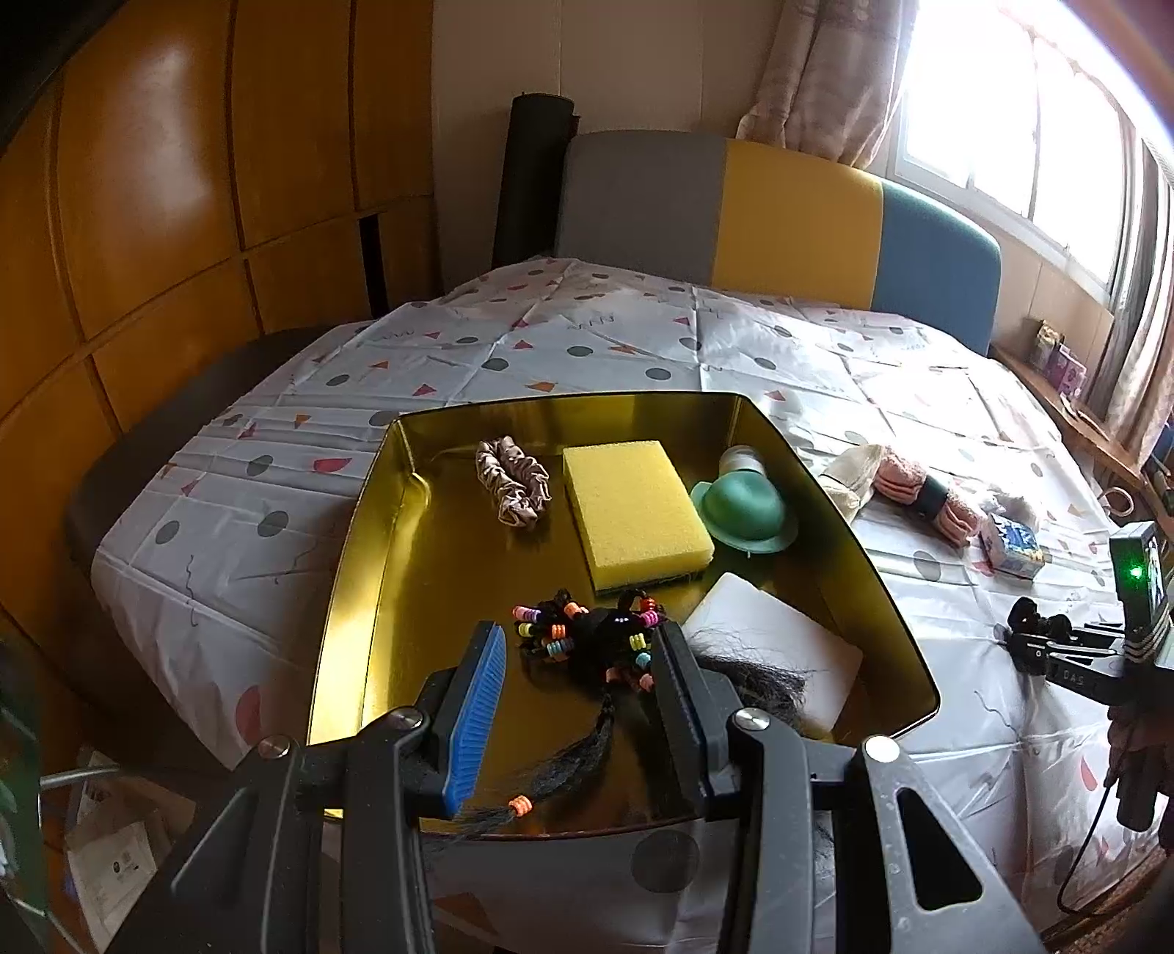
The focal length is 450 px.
**Suppose the photo is turned upside down. Does the beige ruffled fabric scrunchie end up nearer the top than the flat white foam block at (778, 646)?**
no

**If the arm carries something sideways from the beige ruffled fabric scrunchie to the flat white foam block at (778, 646), which direction does it move across the picture, left or right?**
right

**To centre the flat white foam block at (778, 646) in the shot, which way should the camera pan, left or right?**
right

**If a waterline drawn on the image rose steadily from its bottom edge, which of the beige ruffled fabric scrunchie or the flat white foam block at (778, 646) would it reach first?**
the flat white foam block

